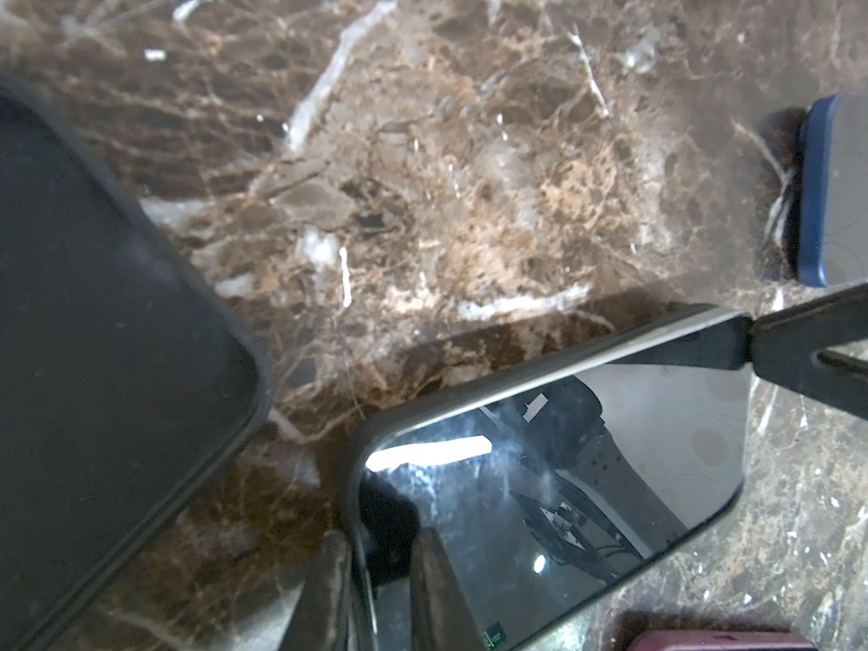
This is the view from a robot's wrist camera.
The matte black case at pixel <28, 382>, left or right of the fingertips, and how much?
Left: 2.3in.

